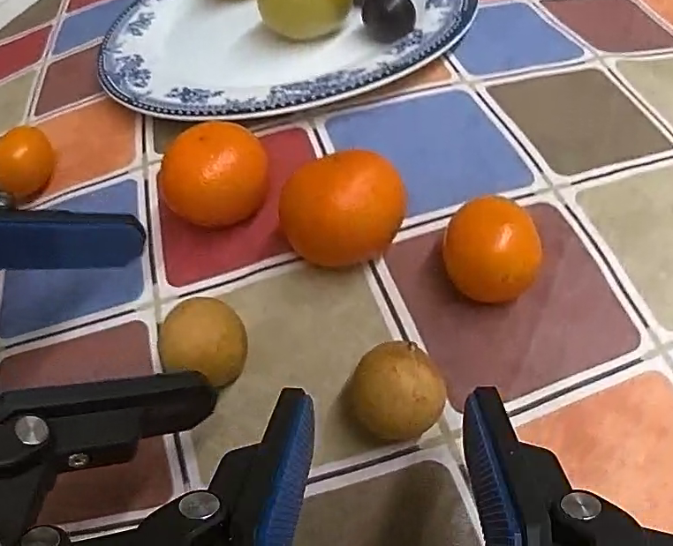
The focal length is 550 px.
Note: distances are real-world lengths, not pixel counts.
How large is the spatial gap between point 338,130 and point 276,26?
76 mm

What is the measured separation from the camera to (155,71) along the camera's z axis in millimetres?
261

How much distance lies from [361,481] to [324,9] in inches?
8.30

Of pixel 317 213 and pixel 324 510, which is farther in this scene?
pixel 317 213

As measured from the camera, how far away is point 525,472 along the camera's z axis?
8.5 centimetres

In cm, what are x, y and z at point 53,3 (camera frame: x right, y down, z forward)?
(-24.8, -22.6, 37.9)

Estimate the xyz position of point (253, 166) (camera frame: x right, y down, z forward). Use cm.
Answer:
(-2.9, -3.6, 18.3)

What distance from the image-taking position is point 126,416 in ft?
0.37

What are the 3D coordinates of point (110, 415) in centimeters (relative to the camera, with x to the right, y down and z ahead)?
(-5.1, 3.2, 11.1)

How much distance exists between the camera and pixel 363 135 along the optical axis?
222mm

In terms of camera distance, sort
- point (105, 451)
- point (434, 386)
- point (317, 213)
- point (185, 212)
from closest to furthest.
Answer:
point (105, 451)
point (434, 386)
point (317, 213)
point (185, 212)

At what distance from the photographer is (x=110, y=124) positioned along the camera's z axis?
0.829 feet

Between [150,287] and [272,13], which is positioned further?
[272,13]

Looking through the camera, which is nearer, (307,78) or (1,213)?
(1,213)

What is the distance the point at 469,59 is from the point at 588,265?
130mm

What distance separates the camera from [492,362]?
15.8cm

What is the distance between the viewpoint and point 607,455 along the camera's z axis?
13.5 cm

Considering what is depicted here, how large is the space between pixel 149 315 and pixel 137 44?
18.3cm

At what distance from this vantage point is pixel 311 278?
0.601 feet

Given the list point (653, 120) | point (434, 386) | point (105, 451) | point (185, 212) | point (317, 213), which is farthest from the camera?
point (653, 120)

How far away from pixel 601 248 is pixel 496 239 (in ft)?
0.17

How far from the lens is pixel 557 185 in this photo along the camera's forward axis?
0.20 metres

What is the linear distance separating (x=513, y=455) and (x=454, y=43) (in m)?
0.23
